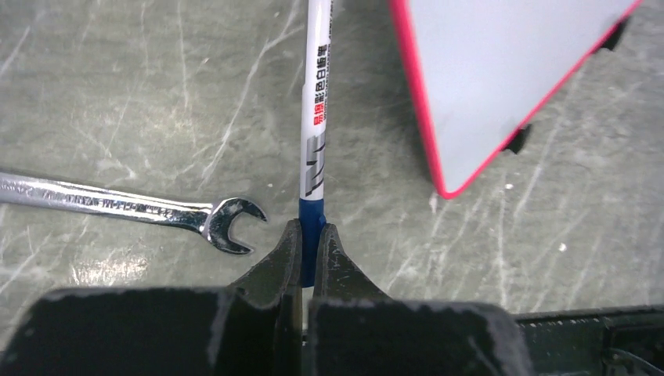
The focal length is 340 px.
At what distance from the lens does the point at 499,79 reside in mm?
237

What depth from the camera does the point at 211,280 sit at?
0.251 m

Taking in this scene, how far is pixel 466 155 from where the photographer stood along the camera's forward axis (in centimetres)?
26.1

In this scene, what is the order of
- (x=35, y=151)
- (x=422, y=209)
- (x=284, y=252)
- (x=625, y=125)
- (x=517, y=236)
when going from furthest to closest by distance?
(x=625, y=125) → (x=517, y=236) → (x=422, y=209) → (x=35, y=151) → (x=284, y=252)

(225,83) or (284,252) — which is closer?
(284,252)

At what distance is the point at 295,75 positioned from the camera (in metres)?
0.256

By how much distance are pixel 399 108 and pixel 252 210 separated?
148 millimetres

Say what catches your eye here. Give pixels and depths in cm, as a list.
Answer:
- silver open-ended spanner (117,207): 22.4 cm

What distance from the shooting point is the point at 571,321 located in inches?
14.96

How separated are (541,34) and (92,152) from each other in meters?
0.322

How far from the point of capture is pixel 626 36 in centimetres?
36.4

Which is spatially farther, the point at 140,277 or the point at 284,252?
the point at 140,277

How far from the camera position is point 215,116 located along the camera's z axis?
0.790ft

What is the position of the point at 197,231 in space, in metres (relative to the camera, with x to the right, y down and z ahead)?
(-0.095, 0.029, 0.241)

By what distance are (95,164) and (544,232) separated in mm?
408

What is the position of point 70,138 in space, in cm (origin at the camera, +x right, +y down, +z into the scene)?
(-16.7, -3.3, 21.4)

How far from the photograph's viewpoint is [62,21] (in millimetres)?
207
